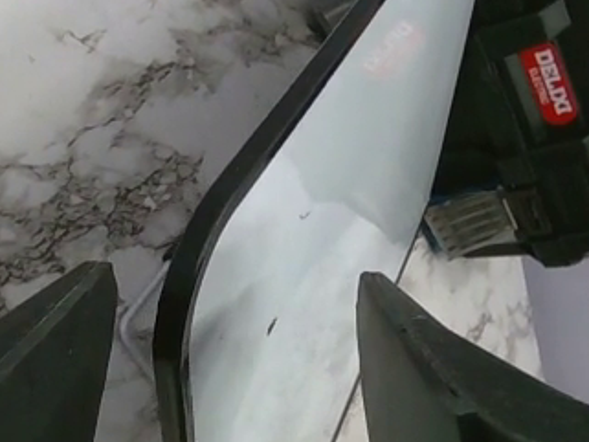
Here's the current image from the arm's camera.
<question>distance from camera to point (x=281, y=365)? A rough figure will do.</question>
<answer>About 22 cm.</answer>
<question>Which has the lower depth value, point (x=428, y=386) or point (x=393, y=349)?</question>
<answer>Point (x=428, y=386).</answer>
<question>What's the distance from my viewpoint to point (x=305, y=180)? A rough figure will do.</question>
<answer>About 18 cm.</answer>
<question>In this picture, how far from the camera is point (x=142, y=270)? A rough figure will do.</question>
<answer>About 36 cm.</answer>
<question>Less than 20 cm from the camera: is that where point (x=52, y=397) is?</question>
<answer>Yes.</answer>
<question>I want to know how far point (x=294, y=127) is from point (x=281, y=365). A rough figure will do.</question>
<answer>About 9 cm.</answer>
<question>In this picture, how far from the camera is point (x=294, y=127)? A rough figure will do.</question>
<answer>About 16 cm.</answer>
